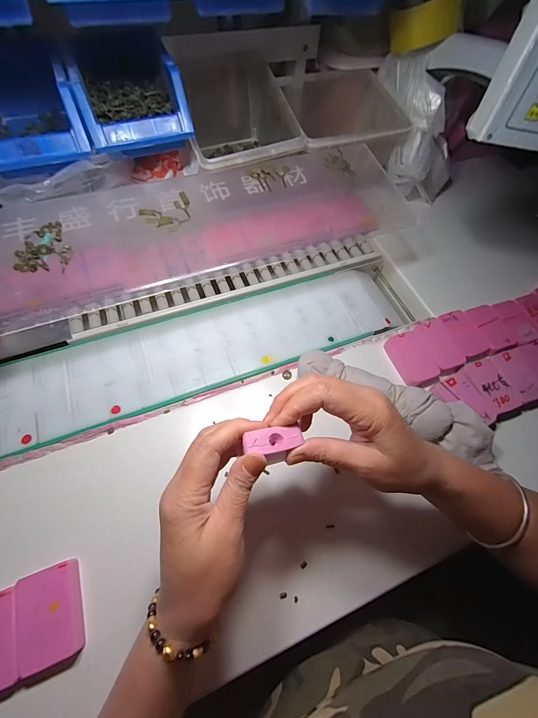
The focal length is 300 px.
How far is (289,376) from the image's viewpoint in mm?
398

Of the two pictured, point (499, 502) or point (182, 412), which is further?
point (182, 412)

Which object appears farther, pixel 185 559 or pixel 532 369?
pixel 532 369

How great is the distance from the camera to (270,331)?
0.420m

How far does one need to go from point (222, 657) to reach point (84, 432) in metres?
0.259

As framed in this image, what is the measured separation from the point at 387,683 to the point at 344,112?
31.46 inches

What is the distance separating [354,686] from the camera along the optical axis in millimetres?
235

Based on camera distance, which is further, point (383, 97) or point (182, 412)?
point (383, 97)

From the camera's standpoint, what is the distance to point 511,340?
0.428 meters

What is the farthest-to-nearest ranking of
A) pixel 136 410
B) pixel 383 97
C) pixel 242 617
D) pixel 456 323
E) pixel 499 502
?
pixel 383 97 → pixel 456 323 → pixel 136 410 → pixel 242 617 → pixel 499 502

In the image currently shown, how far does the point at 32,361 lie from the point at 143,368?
13.8 centimetres

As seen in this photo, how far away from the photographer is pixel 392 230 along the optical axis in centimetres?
53.4

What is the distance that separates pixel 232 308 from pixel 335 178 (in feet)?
0.778

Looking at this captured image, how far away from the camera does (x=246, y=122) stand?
0.556 m

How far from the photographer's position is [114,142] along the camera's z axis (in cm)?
37.0

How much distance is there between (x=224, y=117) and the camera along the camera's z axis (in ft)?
1.765

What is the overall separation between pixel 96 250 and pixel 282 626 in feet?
1.676

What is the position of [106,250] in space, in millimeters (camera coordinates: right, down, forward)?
(-239, -159, 445)

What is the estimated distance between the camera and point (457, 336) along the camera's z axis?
42.4 cm

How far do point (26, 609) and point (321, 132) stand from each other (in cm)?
84.3

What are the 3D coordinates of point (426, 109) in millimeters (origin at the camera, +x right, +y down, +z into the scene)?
(249, -393, 478)

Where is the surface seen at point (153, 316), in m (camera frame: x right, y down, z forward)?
(-0.164, -0.061, 0.428)

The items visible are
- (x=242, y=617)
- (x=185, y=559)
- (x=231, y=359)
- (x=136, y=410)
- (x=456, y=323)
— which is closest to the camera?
(x=185, y=559)
